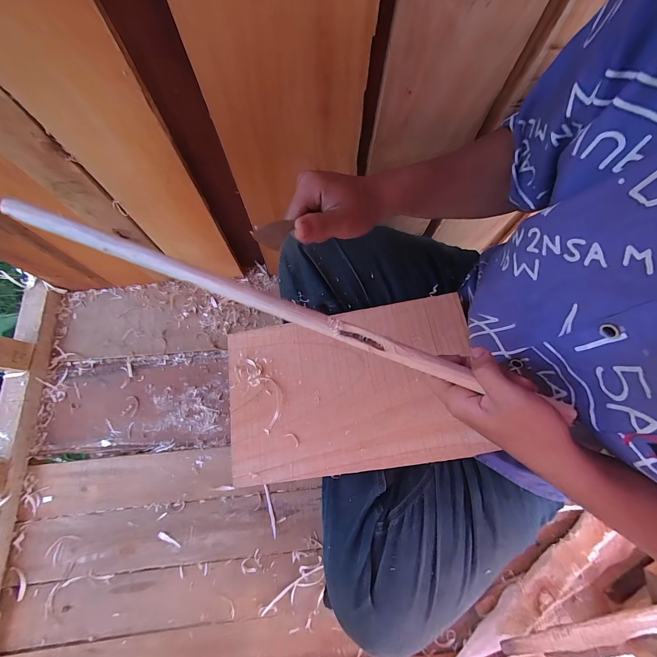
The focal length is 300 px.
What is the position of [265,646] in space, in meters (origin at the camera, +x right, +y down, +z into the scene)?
(-0.098, 0.496, 0.465)

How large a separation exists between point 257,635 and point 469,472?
430 millimetres

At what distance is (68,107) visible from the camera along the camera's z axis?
0.956 feet

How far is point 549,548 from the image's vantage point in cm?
49.7

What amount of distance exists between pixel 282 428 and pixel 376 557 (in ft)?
0.57

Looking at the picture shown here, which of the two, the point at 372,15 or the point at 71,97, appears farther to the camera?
the point at 71,97

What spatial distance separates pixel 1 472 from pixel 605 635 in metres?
0.94

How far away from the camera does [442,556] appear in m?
0.32

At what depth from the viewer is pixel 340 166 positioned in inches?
15.31

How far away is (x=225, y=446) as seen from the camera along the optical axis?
0.55m

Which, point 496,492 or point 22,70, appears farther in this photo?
point 496,492

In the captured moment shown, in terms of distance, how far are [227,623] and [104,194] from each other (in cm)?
66.4

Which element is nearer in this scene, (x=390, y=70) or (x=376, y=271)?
(x=390, y=70)

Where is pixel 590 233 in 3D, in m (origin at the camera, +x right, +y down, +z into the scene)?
(0.188, -0.068, 0.215)

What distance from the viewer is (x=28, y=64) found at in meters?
0.26

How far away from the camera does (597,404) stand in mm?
242

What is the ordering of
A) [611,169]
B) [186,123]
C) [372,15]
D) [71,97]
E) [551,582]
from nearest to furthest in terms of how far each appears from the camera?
[611,169], [372,15], [71,97], [186,123], [551,582]

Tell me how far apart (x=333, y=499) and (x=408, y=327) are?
0.24 metres

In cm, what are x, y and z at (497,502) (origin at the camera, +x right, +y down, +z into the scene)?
(19.9, 20.5, 35.3)

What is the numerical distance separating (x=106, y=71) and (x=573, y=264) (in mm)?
430

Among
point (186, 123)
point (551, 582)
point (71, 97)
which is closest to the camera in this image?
point (71, 97)

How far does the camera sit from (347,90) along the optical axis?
0.31 meters

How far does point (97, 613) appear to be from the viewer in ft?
1.56
